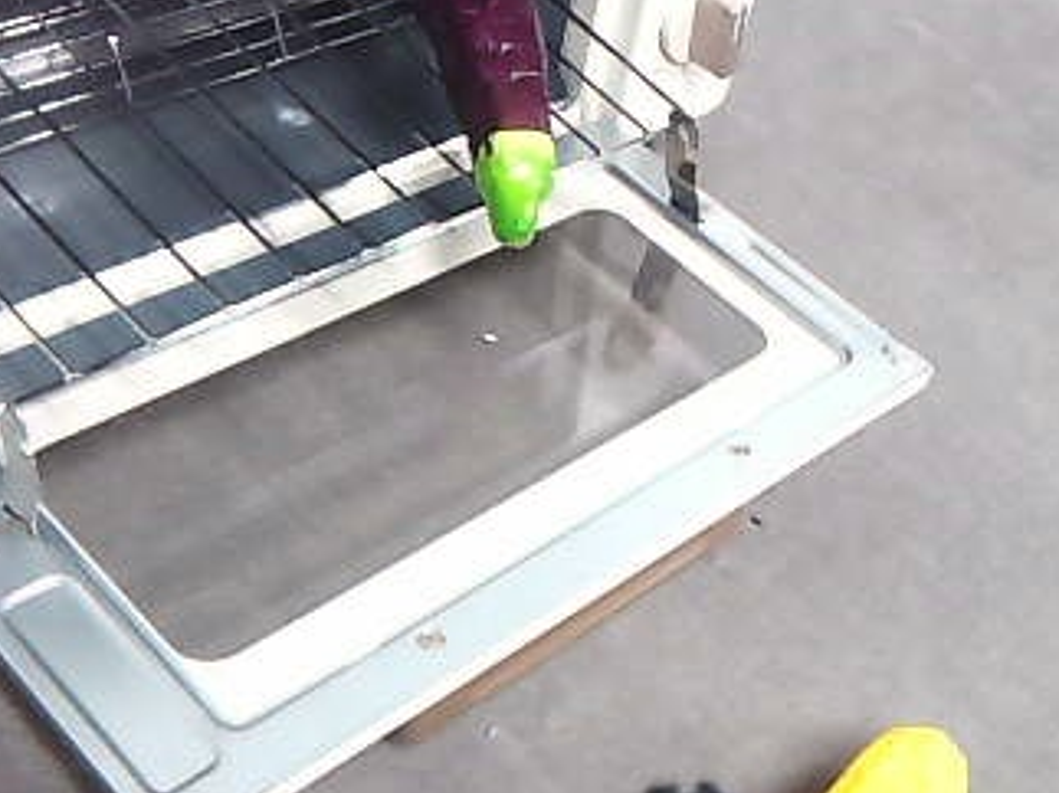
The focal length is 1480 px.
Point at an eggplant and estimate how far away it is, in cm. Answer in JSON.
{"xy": [467, 24], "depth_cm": 46.2}
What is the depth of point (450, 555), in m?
0.411
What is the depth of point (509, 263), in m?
0.559
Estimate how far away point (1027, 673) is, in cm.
48.7
